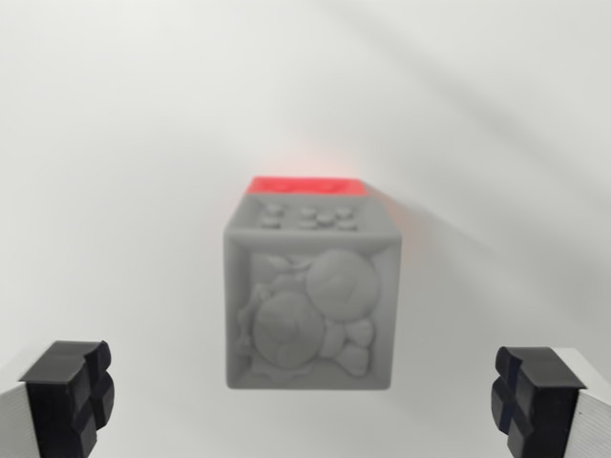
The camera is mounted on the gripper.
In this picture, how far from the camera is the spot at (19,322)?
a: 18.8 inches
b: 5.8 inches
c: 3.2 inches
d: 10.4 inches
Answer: d
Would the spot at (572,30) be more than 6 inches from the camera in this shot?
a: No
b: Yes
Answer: b
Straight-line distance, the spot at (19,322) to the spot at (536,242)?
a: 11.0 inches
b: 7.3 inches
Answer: a
